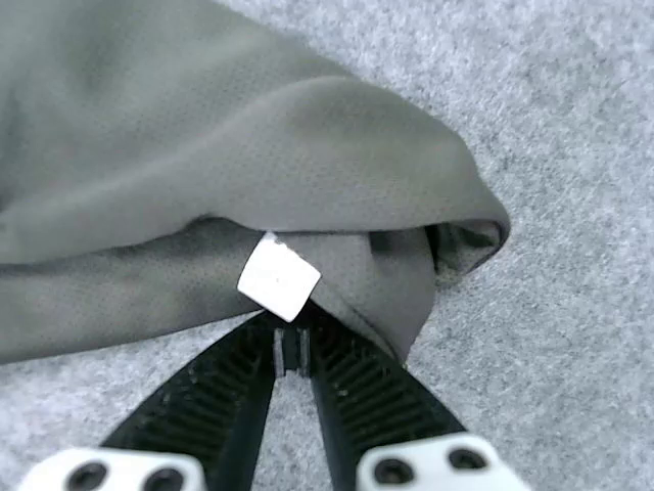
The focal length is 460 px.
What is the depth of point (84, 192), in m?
0.126
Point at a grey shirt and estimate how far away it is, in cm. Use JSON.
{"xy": [205, 153], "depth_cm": 12.1}
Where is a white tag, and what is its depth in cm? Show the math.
Position in the image: (278, 277)
Edge pixels: (249, 258), (308, 296)
Apparent size = √((308 - 249)² + (296 - 258)²) = 70 px
Actual size ≈ 2.1 cm
Depth = focal length · actual size / apparent size = 460 · 2.1 / 70 = 13.8 cm
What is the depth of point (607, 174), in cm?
14.3
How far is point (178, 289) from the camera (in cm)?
14.4
